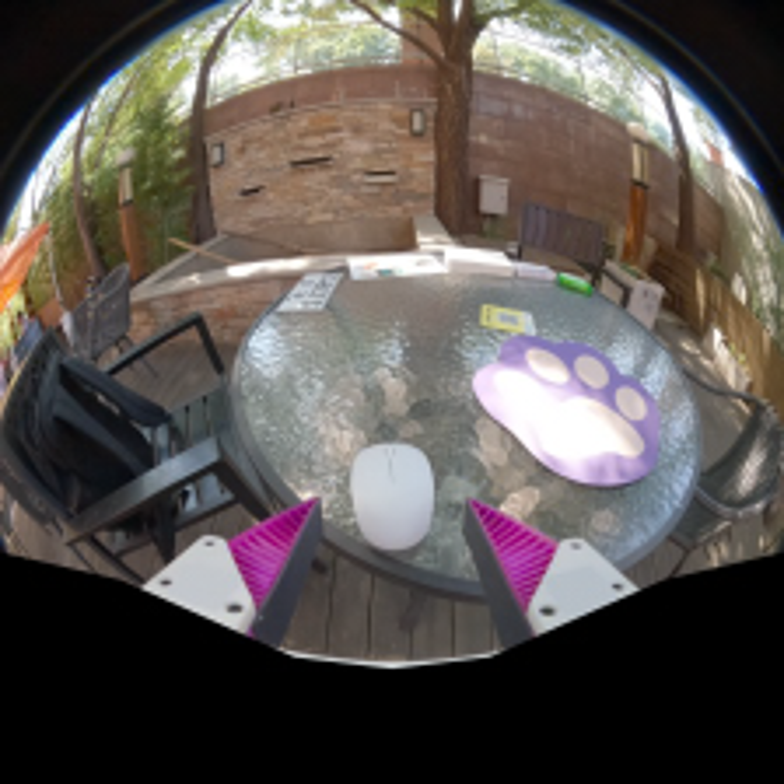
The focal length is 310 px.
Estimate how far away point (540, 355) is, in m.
0.390
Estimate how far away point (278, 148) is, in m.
2.320
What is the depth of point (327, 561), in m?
0.866
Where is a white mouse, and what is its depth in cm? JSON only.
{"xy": [393, 495], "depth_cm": 20.5}
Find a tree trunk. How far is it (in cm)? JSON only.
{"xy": [201, 222], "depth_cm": 276.8}
